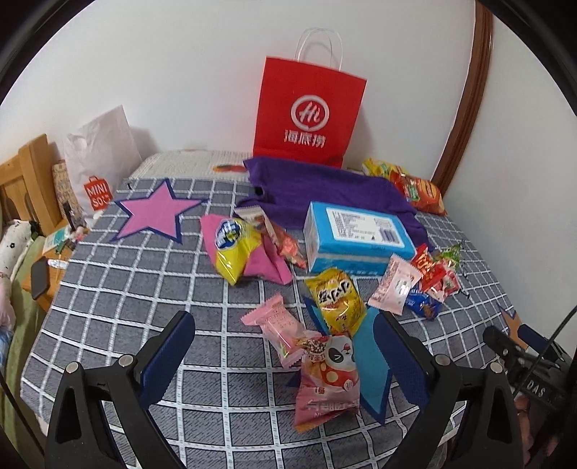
The 3D distance between the red paper bag at (307, 115) and the soft purple towel at (325, 191) comes to eighteen centimetres.
The photo places the dark blue wrapper at (422, 307) at a depth of twenty-seven centimetres.
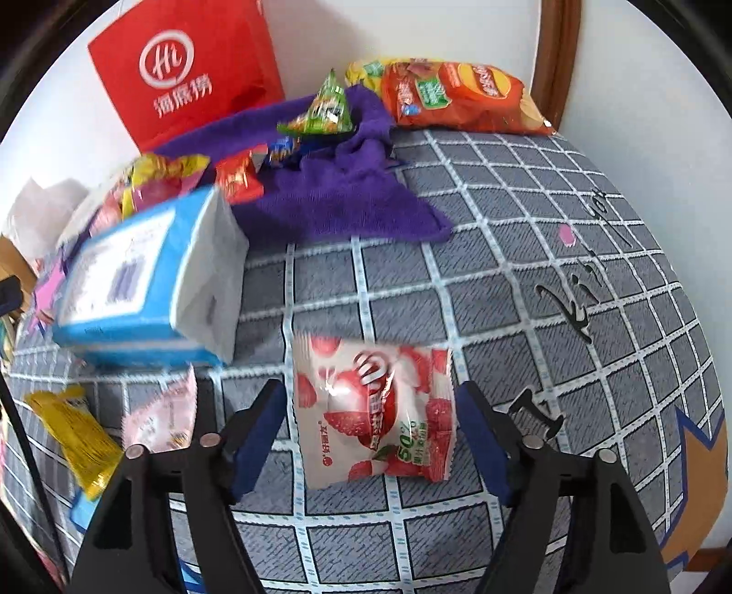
The 3D distance between the purple towel at (348, 201) and the orange chip bag at (462, 96) comes to twenty centimetres.
The photo places the blue box at (137, 283) at a depth of ten centimetres.
